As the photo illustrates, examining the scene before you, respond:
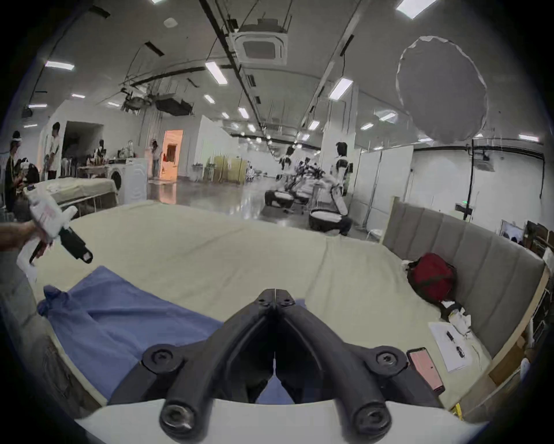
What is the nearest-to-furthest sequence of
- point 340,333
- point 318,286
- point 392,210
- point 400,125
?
point 340,333, point 318,286, point 392,210, point 400,125

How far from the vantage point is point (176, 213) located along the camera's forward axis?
95.3 centimetres

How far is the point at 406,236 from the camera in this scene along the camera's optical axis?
817 millimetres

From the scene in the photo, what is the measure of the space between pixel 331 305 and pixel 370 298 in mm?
170

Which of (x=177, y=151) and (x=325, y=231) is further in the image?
(x=177, y=151)

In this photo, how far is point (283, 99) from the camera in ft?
20.281

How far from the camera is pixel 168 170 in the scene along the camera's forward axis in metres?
6.194

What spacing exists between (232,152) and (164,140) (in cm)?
351.2

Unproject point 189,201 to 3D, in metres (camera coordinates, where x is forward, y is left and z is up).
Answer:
(3.605, 2.123, 0.516)

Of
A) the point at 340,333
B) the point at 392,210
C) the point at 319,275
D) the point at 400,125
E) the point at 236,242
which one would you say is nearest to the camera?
the point at 340,333

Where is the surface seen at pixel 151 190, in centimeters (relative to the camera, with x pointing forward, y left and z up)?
(395.1, 381.3, 95.7)

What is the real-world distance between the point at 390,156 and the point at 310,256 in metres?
3.019

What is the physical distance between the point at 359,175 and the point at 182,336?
14.544 ft

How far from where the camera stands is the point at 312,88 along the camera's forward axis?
5113 millimetres

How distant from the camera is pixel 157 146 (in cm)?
578.6

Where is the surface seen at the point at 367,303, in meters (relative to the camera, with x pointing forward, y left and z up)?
(0.436, -0.293, -0.260)

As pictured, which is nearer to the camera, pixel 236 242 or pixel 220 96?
pixel 236 242

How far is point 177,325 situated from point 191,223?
0.681 metres

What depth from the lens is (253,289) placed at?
439 mm

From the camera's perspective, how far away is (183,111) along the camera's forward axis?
5255 millimetres

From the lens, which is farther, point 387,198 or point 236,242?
point 387,198

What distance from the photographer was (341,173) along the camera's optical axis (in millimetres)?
2306

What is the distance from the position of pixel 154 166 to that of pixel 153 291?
27.004 ft
